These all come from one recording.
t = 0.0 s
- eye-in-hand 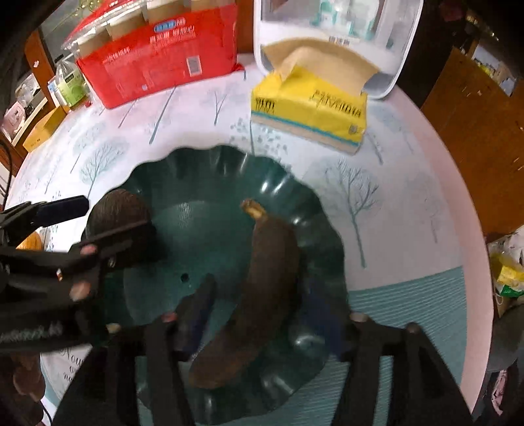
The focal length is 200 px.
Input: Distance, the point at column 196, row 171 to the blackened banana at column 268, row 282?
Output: Approx. 0.120 metres.
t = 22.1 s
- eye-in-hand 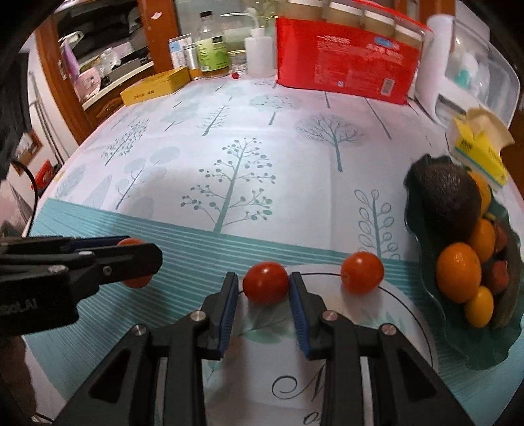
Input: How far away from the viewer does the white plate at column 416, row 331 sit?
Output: Approx. 0.095 metres.
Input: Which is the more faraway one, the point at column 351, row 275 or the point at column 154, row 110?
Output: The point at column 154, row 110.
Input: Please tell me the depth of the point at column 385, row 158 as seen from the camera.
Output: Approx. 0.188 metres.
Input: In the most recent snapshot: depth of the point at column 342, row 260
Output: Approx. 0.130 metres.
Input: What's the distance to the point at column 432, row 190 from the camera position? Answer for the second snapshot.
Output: Approx. 0.113 metres.
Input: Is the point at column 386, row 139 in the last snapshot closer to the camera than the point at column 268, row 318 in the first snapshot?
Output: Nope.
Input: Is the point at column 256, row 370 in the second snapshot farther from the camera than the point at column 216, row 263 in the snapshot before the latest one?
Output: Nope.
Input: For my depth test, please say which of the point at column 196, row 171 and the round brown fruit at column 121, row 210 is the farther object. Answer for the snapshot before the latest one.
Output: The point at column 196, row 171.
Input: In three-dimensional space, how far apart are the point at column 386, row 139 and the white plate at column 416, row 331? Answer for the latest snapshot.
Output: Approx. 0.226 metres.
